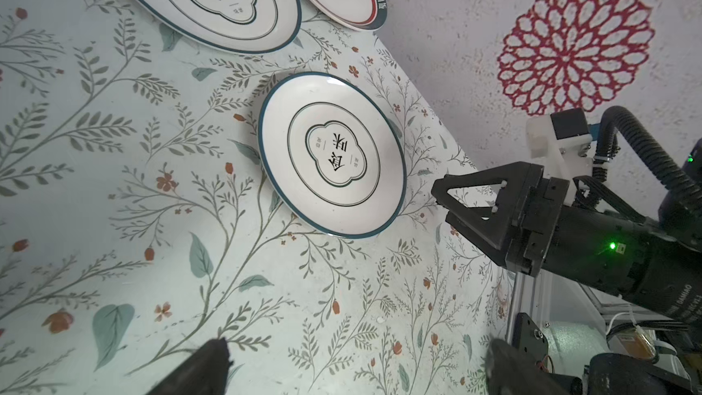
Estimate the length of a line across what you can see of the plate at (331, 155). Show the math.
True size ≈ 17.7 cm
Opposite edges: (275, 86), (388, 225)
Size in pixels = √((388 − 275)² + (225 − 86)²) = 179 px
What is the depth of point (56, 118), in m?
0.184
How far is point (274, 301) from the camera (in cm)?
22.6
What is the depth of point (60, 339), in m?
0.155
